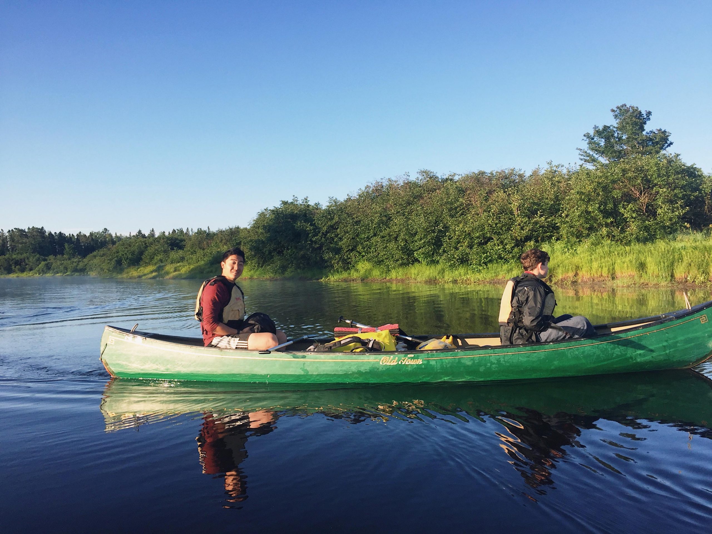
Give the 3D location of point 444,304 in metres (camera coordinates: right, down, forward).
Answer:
(2.67, 1.13, 14.45)

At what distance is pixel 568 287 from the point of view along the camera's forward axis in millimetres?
17047

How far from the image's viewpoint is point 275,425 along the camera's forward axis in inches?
201

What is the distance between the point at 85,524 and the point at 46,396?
3921mm

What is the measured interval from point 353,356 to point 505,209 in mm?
19149

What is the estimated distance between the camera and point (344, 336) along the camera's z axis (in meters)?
7.96

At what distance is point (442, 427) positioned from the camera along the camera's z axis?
488 centimetres

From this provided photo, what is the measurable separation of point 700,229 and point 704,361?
19.0m

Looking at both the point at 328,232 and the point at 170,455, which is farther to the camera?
the point at 328,232

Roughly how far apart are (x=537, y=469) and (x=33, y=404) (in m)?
6.03

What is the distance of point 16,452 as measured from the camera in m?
4.56

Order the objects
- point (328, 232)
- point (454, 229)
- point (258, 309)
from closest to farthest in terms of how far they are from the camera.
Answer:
point (258, 309) → point (454, 229) → point (328, 232)

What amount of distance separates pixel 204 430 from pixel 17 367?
5239 millimetres

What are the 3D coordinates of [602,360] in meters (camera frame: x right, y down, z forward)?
(3.25, 1.23, 6.34)

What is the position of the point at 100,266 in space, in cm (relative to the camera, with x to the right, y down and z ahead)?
(-3045, -8, 5719)

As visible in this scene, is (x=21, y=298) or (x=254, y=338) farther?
(x=21, y=298)

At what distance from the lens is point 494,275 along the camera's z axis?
21953 millimetres

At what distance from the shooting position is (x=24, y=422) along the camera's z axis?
5.43 meters

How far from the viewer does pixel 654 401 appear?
5.51 m

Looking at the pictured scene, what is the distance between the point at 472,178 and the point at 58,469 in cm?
3275

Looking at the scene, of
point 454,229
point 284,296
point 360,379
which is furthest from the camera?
point 454,229

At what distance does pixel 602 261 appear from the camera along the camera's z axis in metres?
17.2

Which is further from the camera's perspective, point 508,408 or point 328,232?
point 328,232
